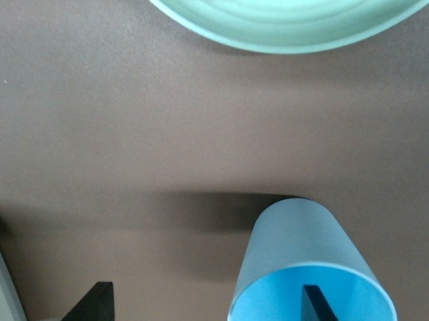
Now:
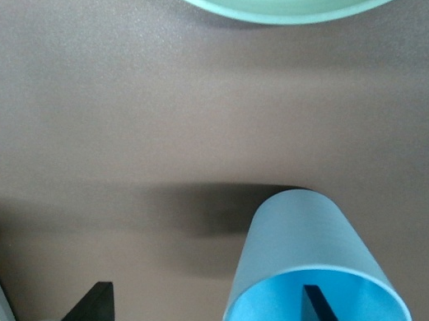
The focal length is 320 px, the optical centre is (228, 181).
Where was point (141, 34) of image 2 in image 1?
[155, 59]
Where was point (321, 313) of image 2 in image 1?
on the gripper
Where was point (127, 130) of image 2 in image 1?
[140, 144]
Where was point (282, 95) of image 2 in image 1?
[280, 113]
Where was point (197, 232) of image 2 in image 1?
[202, 238]
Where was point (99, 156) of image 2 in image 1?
[113, 167]
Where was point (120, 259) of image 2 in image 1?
[130, 264]
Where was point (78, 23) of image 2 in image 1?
[100, 49]
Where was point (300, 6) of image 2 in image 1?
[297, 38]
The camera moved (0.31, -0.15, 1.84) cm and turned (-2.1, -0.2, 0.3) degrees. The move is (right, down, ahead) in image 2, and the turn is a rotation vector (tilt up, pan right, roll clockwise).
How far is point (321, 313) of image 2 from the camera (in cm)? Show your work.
Same point in image 1: it moves with the camera, so can't triangulate
Depth ≈ 12.2 cm
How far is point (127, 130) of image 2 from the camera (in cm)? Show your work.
Same point in image 1: (140, 144)
Lens distortion: small
With the camera's turn undone = (140, 144) rotated by (2.1, 0.2, -0.3) degrees = (141, 133)
Disparity in x = 141 − 127 = 14 px
Pixels from centre = 141 − 228 = -87 px
Depth = (focal length × move right − pixels from centre × move ahead) ÷ disparity = (320 × 0.31 − (-87) × 1.84) ÷ 14 = (99.2 − (-160.08)) ÷ 14 = 259.28 ÷ 14 = 18.5 cm
